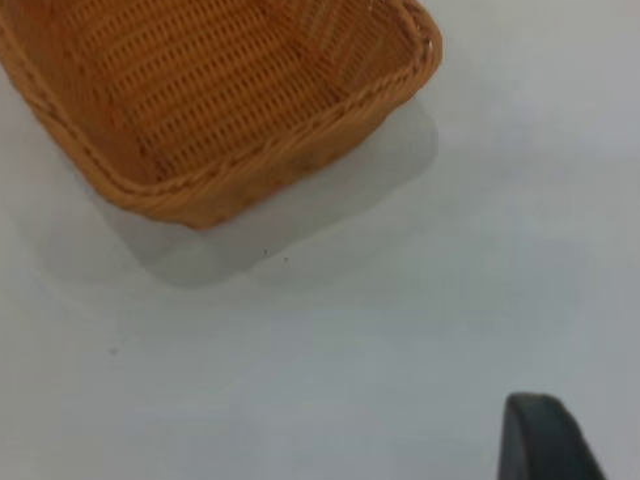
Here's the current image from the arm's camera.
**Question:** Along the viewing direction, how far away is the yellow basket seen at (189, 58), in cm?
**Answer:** About 50 cm.

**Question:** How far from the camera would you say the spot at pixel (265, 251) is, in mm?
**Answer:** Around 461 mm.

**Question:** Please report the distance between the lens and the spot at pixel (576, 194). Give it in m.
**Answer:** It's roughly 0.47 m from the lens.

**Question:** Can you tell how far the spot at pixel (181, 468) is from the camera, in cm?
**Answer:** 41 cm.

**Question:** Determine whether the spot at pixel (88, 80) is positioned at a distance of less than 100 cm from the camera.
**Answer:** Yes

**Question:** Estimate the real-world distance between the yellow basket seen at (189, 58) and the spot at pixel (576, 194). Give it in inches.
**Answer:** Straight line: 10 in.

